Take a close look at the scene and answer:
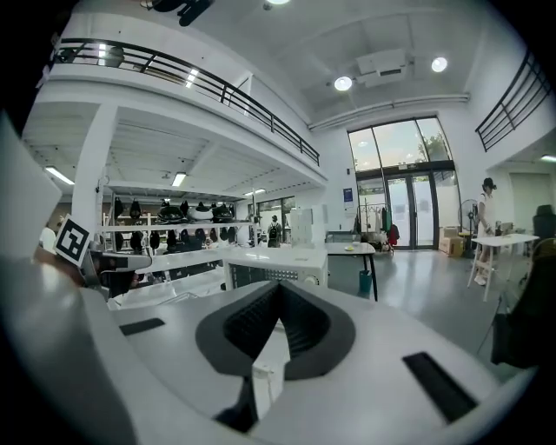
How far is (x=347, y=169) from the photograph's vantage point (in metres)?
4.011

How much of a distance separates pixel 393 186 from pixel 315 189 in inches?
101.99

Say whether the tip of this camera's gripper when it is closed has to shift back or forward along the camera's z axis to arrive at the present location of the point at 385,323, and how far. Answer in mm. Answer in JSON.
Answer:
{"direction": "back", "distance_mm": 64}

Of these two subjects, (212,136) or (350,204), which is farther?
(350,204)

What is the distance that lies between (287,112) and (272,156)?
2.329 meters

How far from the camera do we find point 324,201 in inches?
176.98

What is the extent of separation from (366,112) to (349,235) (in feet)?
13.200

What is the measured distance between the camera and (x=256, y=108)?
237.9 centimetres

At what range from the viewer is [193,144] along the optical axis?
2055 mm

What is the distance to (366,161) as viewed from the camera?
12.226ft

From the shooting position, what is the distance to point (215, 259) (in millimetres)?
1618

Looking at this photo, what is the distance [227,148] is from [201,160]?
0.561 metres

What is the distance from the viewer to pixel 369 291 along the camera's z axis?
5.555ft

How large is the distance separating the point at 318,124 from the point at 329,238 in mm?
4075

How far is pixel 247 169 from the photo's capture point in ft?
11.352

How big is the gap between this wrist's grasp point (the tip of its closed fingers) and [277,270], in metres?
0.376

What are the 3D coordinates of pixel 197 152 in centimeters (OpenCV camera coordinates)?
(-177.0, -140.2, 235.3)

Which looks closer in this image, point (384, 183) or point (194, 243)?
point (194, 243)

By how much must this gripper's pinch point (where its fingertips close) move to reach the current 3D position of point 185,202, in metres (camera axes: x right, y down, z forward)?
(-1.489, -0.310, 1.686)

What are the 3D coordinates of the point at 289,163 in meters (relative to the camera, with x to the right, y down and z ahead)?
(0.197, -1.236, 2.843)

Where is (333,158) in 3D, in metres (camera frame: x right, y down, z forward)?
(1.849, -2.125, 4.260)

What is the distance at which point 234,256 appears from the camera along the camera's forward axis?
1.813 feet

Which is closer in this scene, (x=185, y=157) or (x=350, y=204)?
(x=185, y=157)

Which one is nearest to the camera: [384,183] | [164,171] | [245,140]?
[245,140]

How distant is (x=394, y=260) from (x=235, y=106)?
497.1 cm

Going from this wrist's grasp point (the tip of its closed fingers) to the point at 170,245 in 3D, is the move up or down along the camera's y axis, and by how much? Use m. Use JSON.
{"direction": "down", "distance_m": 0.355}

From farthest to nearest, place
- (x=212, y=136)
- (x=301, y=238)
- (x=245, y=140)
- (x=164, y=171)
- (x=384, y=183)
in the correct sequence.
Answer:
(x=301, y=238), (x=384, y=183), (x=164, y=171), (x=245, y=140), (x=212, y=136)
